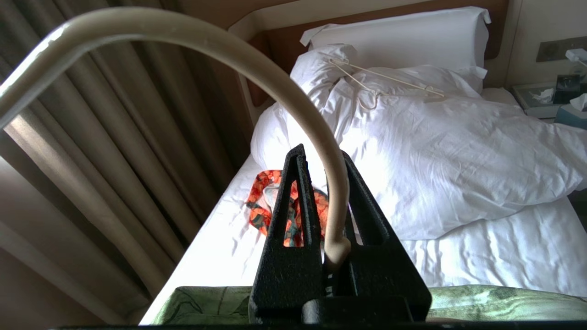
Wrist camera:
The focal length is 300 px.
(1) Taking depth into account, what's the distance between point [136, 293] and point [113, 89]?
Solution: approx. 1.10m
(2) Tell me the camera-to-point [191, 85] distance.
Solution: approx. 1.85m
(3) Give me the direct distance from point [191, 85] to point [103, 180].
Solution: approx. 0.78m
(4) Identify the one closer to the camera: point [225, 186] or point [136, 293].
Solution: point [136, 293]
